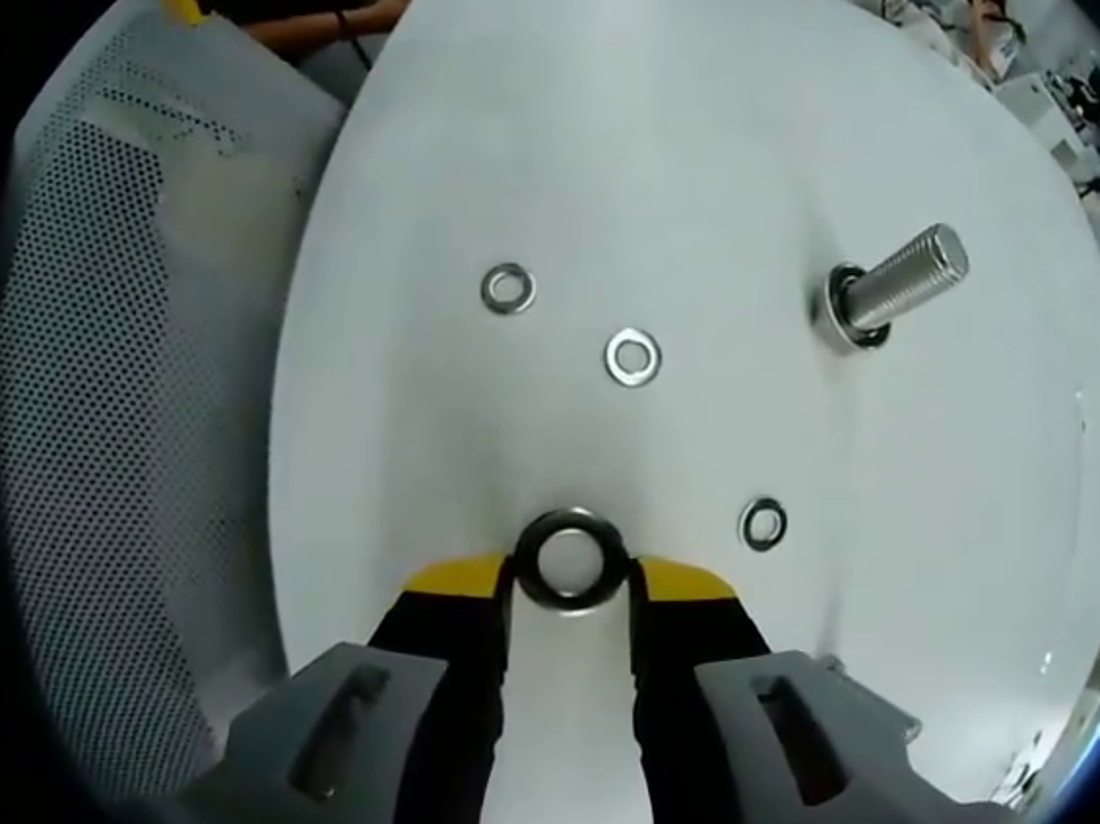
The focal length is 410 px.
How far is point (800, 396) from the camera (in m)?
0.13
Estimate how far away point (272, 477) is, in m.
0.13
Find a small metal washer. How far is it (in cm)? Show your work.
Pixel: (627, 338)
Edges: (633, 328), (633, 386)
Size in pixels = 386 - 328 = 58 px
True size ≈ 2.0 cm
Depth = focal length · true size / size in pixels = 410 · 2.0 / 58 = 14.1 cm
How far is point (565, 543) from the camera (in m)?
0.12
